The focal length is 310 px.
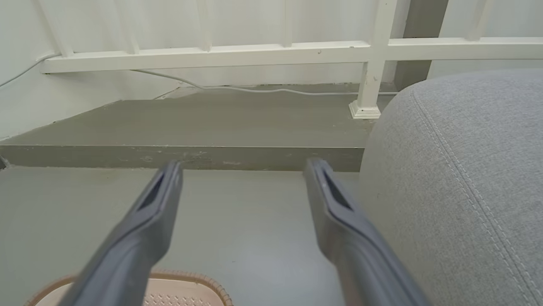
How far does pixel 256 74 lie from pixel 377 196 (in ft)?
2.089

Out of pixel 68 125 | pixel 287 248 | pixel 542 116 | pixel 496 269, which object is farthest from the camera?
pixel 68 125

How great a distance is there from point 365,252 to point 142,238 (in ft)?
0.174

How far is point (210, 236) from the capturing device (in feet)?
1.953

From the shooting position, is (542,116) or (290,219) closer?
(542,116)

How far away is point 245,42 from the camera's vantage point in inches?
36.16

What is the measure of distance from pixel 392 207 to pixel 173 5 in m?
0.799

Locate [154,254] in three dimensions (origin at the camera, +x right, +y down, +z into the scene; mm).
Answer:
(-31, 27, 80)

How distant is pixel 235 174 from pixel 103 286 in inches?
26.61

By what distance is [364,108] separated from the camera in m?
0.787

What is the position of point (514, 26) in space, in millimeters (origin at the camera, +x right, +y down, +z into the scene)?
(527, -275, 712)

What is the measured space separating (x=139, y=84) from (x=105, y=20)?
210 millimetres

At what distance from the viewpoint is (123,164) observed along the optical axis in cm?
74.7

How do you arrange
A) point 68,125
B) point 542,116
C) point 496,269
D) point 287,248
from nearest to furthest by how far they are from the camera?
point 496,269 → point 542,116 → point 287,248 → point 68,125

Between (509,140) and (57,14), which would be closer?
(509,140)

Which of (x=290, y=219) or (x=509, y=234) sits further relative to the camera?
(x=290, y=219)

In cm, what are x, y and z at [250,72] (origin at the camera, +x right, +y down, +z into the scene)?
(-6.6, -24.7, 94.3)

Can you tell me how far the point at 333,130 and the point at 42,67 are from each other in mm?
753

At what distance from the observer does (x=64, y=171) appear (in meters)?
0.747

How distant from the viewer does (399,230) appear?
0.340 metres

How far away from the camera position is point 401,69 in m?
0.906

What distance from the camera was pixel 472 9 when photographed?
81.5 centimetres

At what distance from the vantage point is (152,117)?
81.7 centimetres
